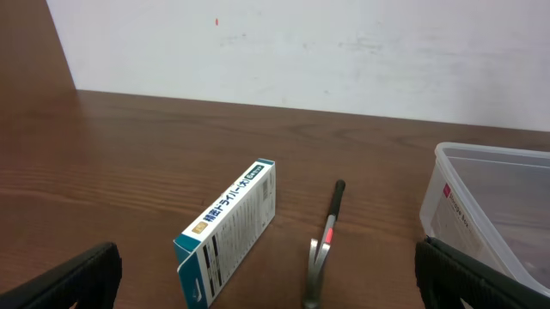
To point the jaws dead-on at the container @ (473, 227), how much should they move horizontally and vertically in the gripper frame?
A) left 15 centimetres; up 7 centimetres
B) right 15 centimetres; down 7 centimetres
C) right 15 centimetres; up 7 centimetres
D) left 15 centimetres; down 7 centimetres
B
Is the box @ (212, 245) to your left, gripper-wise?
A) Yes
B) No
A
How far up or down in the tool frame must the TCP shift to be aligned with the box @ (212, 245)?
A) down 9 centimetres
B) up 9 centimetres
A
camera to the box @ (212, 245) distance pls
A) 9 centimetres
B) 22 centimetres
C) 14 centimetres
B
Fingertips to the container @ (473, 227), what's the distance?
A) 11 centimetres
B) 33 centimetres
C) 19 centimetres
C
